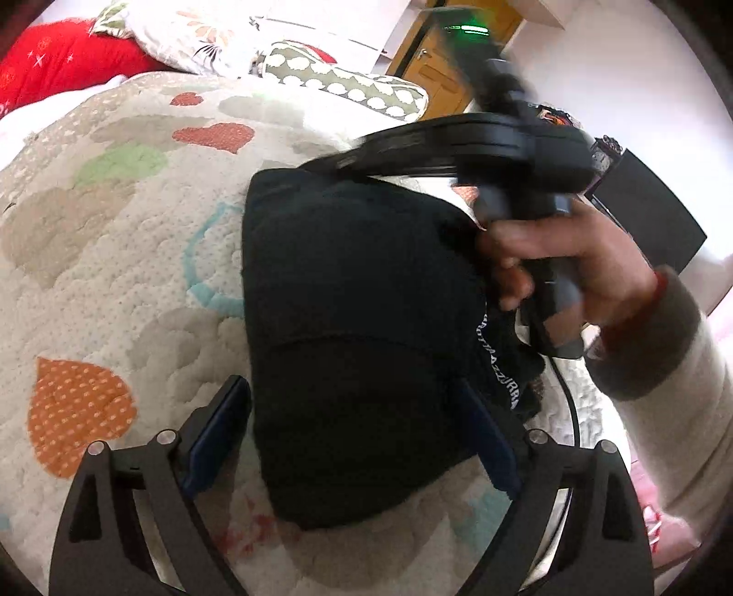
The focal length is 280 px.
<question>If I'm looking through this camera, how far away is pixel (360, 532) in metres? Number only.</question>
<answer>0.088</answer>
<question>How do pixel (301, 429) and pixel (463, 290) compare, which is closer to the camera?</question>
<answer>pixel (301, 429)</answer>
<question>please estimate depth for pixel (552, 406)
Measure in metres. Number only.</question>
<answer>0.180</answer>
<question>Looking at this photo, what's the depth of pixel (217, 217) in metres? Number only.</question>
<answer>0.164</answer>
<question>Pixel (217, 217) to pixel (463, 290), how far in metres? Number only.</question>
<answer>0.154</answer>
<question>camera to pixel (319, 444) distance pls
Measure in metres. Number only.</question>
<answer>0.080</answer>
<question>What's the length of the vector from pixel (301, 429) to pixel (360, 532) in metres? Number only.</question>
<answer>0.059</answer>
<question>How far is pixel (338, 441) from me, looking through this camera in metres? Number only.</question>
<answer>0.082</answer>
